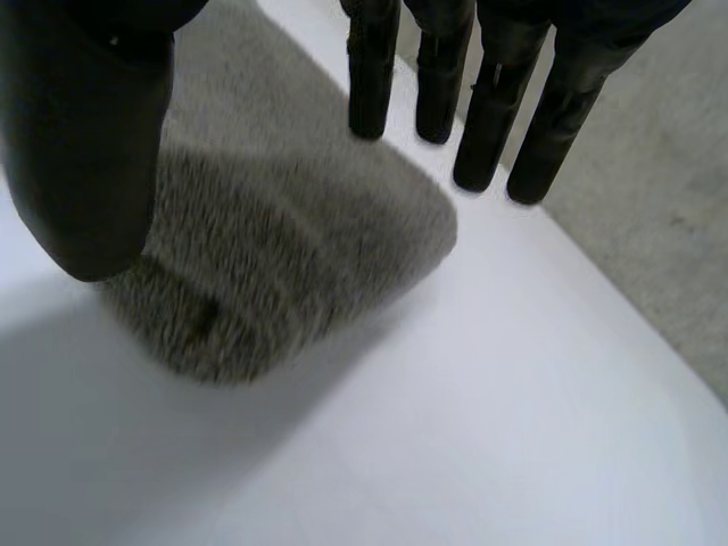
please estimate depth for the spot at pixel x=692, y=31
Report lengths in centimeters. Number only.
49
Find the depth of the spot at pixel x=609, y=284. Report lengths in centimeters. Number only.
58
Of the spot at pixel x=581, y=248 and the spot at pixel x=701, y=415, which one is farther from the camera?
spot at pixel x=581, y=248
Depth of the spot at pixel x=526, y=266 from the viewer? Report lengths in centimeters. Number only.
46
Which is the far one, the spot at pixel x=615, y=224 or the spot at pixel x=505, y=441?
spot at pixel x=615, y=224
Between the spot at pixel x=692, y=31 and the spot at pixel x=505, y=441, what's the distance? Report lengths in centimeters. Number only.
50
